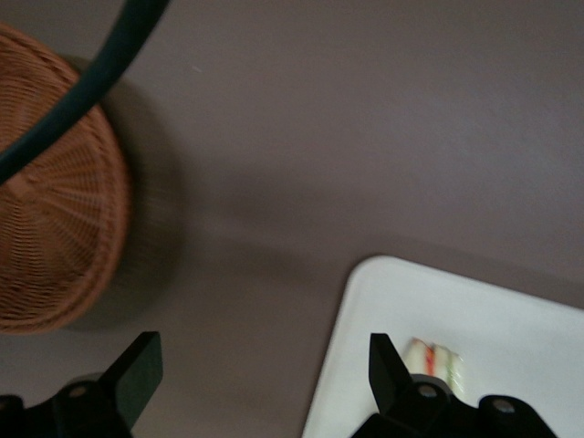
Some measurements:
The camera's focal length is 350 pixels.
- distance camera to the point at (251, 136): 32.8 centimetres.
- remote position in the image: Not in frame.
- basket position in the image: (50, 209)
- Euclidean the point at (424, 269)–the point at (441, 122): 12.8 centimetres.
